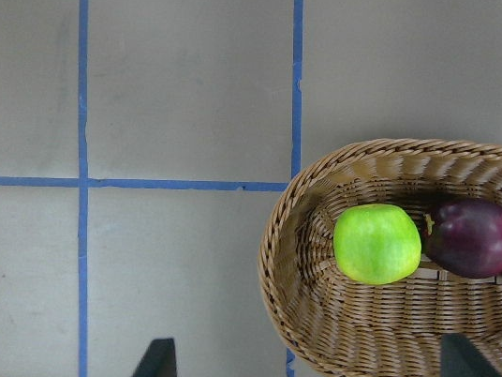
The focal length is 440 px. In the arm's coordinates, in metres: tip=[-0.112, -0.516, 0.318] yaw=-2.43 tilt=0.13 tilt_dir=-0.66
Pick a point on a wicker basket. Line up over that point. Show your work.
Wicker basket: pixel (372, 337)
Going straight down, the gripper lands at: (295, 253)
Error right in the picture ≈ 0.078 m
Error up in the picture ≈ -0.090 m
Picture right, in the arm's axes = (cos(yaw), sin(yaw)) = (cos(-2.43), sin(-2.43)) = (-0.757, -0.653)
Picture up, in the arm's axes = (-sin(yaw), cos(yaw)) = (0.653, -0.757)
Move = error right × picture right + error up × picture up = 0.078 × (-0.757, -0.653) + (-0.090) × (0.653, -0.757) = (-0.118, 0.017) m
Goal = tip + move = (-0.112, -0.516) + (-0.118, 0.017) = (-0.230, -0.499) m
Distance to move = √((-0.118)² + 0.017²) = 0.119 m
Lined up before the move (within 0.02 m)? 0.119 ≥ 0.02, so no
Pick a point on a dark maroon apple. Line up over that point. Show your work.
Dark maroon apple: pixel (470, 235)
Going straight down, the gripper lands at: (295, 253)
Error right in the picture ≈ 0.157 m
Error up in the picture ≈ 0.020 m
Picture right, in the arm's axes = (cos(yaw), sin(yaw)) = (cos(-2.43), sin(-2.43)) = (-0.757, -0.653)
Picture up, in the arm's axes = (-sin(yaw), cos(yaw)) = (0.653, -0.757)
Move = error right × picture right + error up × picture up = 0.157 × (-0.757, -0.653) + 0.020 × (0.653, -0.757) = (-0.106, -0.118) m
Goal = tip + move = (-0.112, -0.516) + (-0.106, -0.118) = (-0.218, -0.634) m
Distance to move = √((-0.106)² + (-0.118)²) = 0.159 m
Lined up before the move (within 0.02 m)? 0.159 ≥ 0.02, so no
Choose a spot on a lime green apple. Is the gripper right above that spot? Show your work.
Lime green apple: pixel (376, 235)
Going straight down, the gripper lands at: (295, 253)
Error right in the picture ≈ 0.072 m
Error up in the picture ≈ 0.022 m
Picture right, in the arm's axes = (cos(yaw), sin(yaw)) = (cos(-2.43), sin(-2.43)) = (-0.757, -0.653)
Picture up, in the arm's axes = (-sin(yaw), cos(yaw)) = (0.653, -0.757)
Move = error right × picture right + error up × picture up = 0.072 × (-0.757, -0.653) + 0.022 × (0.653, -0.757) = (-0.040, -0.064) m
Goal = tip + move = (-0.112, -0.516) + (-0.040, -0.064) = (-0.152, -0.580) m
Distance to move = √((-0.040)² + (-0.064)²) = 0.075 m
Lined up (within 0.02 m)? 0.075 ≥ 0.02, so no
